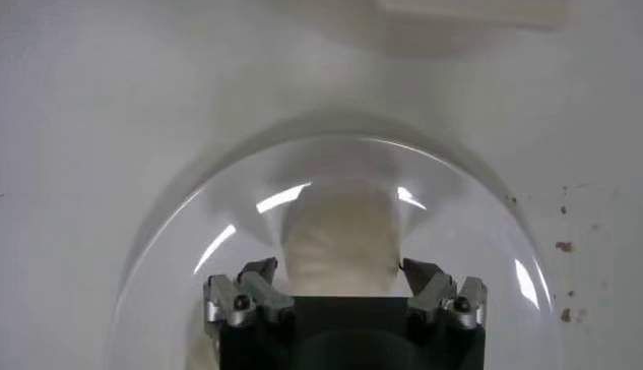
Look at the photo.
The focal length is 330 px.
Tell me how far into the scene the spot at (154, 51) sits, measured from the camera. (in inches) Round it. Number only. 9
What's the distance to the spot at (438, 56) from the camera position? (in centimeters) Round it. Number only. 25
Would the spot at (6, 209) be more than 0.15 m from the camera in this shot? Yes
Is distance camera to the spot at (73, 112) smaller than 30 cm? Yes
